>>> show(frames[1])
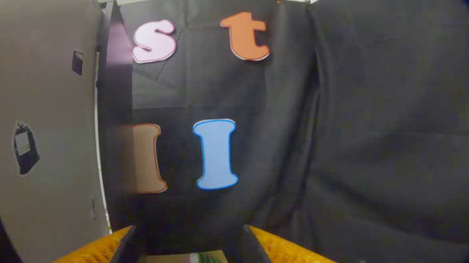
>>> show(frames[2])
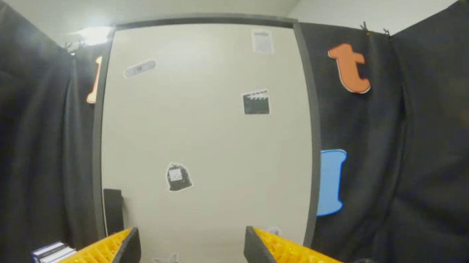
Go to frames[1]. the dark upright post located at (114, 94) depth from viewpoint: 41.8 centimeters
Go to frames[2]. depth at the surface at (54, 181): 71.8 centimeters
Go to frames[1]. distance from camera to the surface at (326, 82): 85.5 centimeters
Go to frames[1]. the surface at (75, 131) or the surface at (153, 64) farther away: the surface at (153, 64)
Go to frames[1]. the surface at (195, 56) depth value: 83.5 centimeters
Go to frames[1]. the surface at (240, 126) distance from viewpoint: 86.4 centimeters
